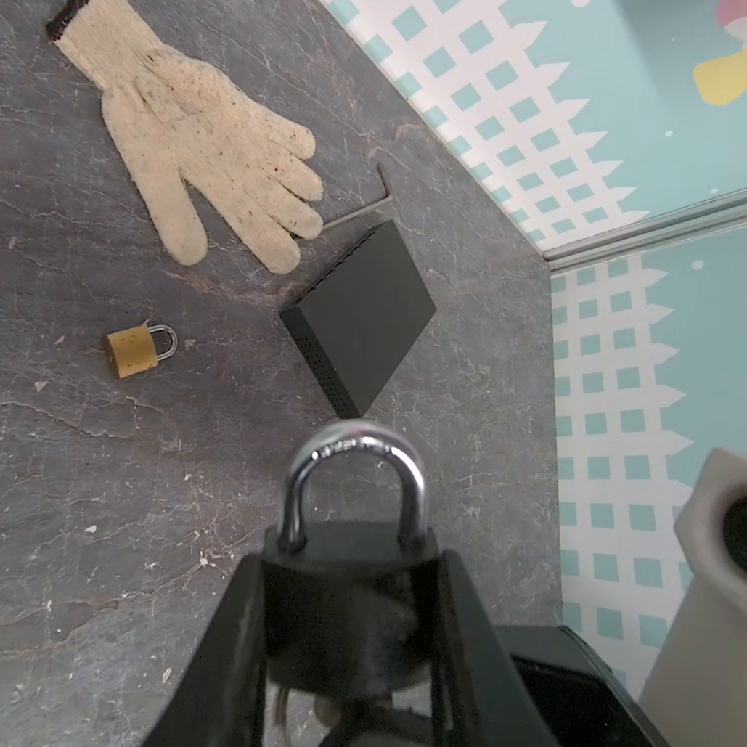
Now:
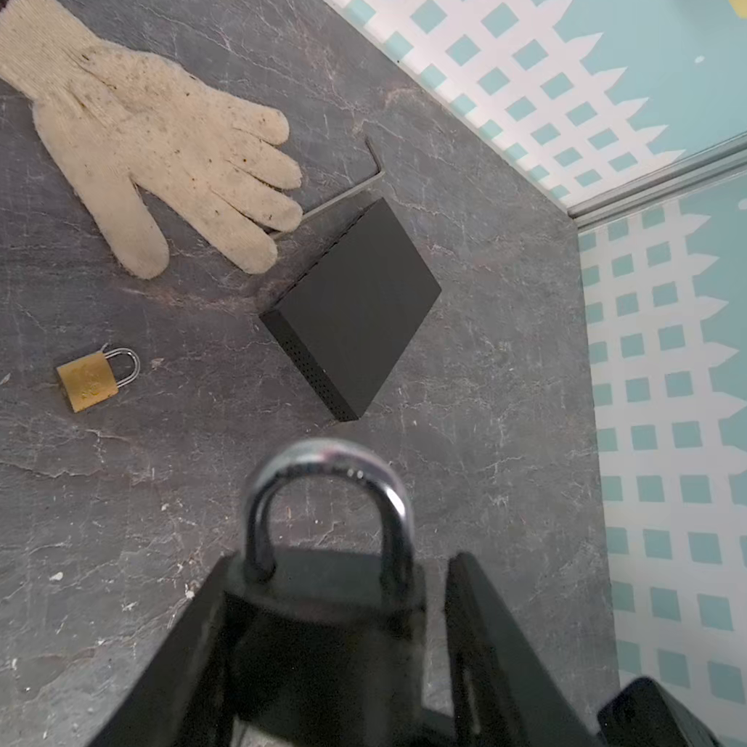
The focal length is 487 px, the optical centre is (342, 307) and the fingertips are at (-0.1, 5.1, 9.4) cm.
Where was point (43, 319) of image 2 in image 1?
[96, 289]
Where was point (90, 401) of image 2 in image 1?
[133, 370]
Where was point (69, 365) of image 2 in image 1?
[117, 334]
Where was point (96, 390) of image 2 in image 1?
[139, 360]
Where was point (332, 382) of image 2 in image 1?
[340, 381]
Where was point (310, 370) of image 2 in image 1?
[320, 367]
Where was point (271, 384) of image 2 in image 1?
[284, 376]
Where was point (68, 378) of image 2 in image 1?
[116, 346]
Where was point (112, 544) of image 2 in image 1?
[141, 505]
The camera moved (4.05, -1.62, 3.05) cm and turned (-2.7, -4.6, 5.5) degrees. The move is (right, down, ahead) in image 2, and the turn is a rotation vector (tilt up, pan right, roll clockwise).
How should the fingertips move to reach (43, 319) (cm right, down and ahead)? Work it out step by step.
Same point in image 1: (96, 289)
Lens distortion: small
Corrected for the turn = (96, 289) rotated by (2.7, 4.6, -5.5) degrees = (141, 288)
Parallax in x = 141 − 43 = 98 px
Pixels from centre = 141 − 342 = -201 px
Depth = (focal length × move right − pixels from centre × move ahead) ÷ parallax = (487 × 4.05 − (-201) × 3.05) ÷ 98 = (1972.35 − (-613.05)) ÷ 98 = 2585.4 ÷ 98 = 26.4 cm
Right of the camera = (x − centre x) × depth ÷ focal length = (43 − 342) × 26.4 ÷ 487 = -16.2 cm
Down from the camera = (y − centre y) × depth ÷ focal length = (319 − 307) × 26.4 ÷ 487 = 0.7 cm
From the fingertips = (right, down, depth) − fingertips = (-16.2, 0.7, 26.4) − (-0.1, 5.1, 9.4) = (-16.1, -4.4, 17.0) cm
Between the fingers? no
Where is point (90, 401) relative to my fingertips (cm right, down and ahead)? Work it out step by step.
Same point in image 1: (133, 370)
Lens distortion: small
Corrected for the turn = (133, 370) rotated by (2.7, 4.6, -5.5) degrees = (184, 362)
Parallax in x = 184 − 90 = 94 px
Pixels from centre = 184 − 342 = -158 px
Depth = (focal length × move right − pixels from centre × move ahead) ÷ parallax = (487 × 4.05 − (-158) × 3.05) ÷ 94 = (1972.35 − (-481.9)) ÷ 94 = 2454.25 ÷ 94 = 26.1 cm
Right of the camera ≈ -13.6 cm
Down from the camera ≈ 4.8 cm
From the fingertips = (right, down, depth) − fingertips = (-13.6, 4.8, 26.1) − (-0.1, 5.1, 9.4) = (-13.5, -0.3, 16.7) cm
Between the fingers? no
